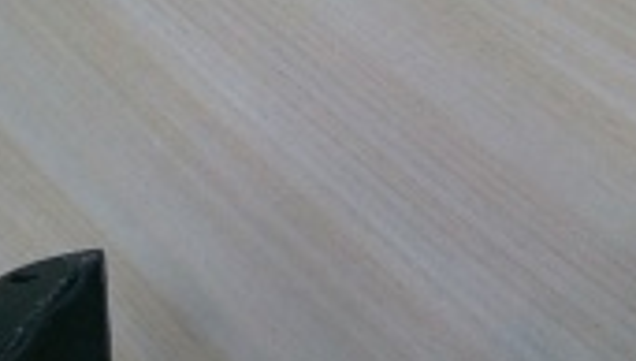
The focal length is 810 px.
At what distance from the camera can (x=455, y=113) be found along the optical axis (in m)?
0.145

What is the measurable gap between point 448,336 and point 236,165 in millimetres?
46

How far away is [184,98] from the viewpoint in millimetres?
147

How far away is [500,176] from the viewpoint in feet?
0.451

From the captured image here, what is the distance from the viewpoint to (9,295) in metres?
0.078

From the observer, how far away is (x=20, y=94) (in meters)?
0.149

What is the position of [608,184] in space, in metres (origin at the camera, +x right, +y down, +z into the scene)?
(0.049, 0.001, 0.136)

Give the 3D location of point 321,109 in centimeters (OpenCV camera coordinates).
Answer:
(0.1, -1.2, 14.6)

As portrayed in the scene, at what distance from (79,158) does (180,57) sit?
1.07 inches

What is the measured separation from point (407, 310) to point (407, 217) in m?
0.017

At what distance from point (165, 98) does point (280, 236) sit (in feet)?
0.116

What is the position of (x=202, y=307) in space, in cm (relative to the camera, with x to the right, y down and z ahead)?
(-1.8, 2.0, 12.6)

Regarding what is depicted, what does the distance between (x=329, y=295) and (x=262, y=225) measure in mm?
17

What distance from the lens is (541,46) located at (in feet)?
0.502

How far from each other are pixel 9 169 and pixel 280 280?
0.169 feet

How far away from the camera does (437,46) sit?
0.153 m

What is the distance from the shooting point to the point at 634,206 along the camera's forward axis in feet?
0.439

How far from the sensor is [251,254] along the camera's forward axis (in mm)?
130
